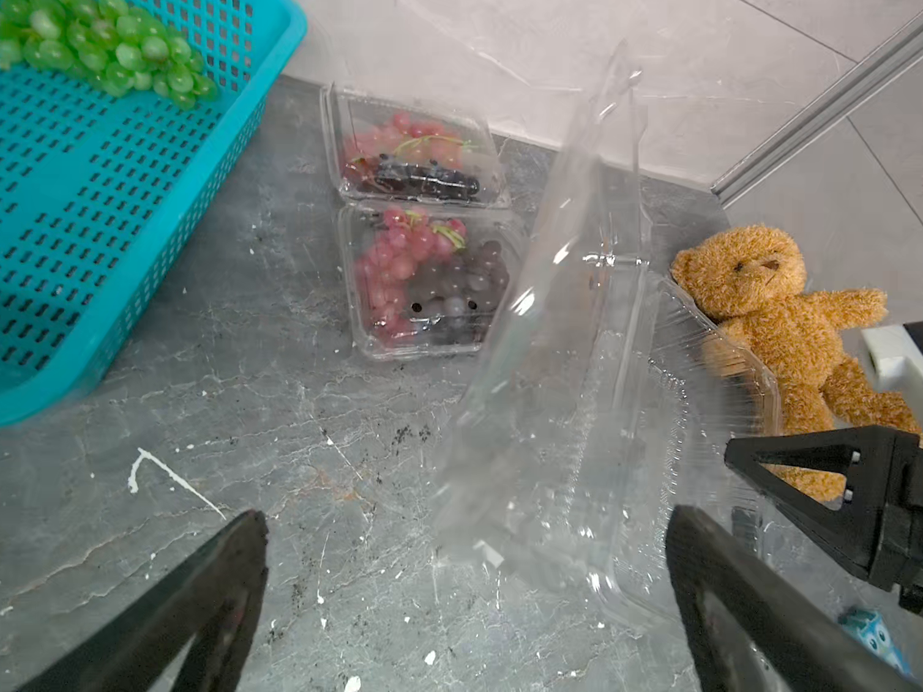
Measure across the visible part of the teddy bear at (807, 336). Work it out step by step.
Physical size ≈ 15.0 cm
Opposite edges: (767, 366), (875, 289)
Size in pixels = √((875 - 767)² + (366 - 289)²) = 133 px
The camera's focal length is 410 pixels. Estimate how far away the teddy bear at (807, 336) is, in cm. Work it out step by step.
Depth = focal length · physical size / size in pixels = 410 · 15.0 / 133 = 46.2 cm
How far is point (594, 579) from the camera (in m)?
0.340
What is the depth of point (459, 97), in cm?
53.0
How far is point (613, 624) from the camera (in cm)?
33.3
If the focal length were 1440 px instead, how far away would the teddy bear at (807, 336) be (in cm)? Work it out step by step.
Depth = focal length · physical size / size in pixels = 1440 · 15.0 / 133 = 162.4 cm
